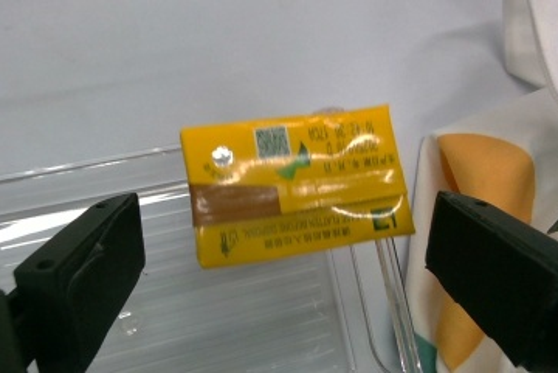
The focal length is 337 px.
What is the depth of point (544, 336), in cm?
6.3
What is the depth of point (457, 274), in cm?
8.4
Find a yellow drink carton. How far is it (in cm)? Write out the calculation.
Pixel: (296, 182)
Opposite edges: (191, 199), (402, 169)
Span in the image = sqrt((402 - 191)^2 + (199 - 169)^2) = 213 px
Real span ≈ 7.2 cm
Depth = focal length * real span / span in the image = 337 * 7.2 / 213 = 11.4 cm
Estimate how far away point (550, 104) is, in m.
0.187
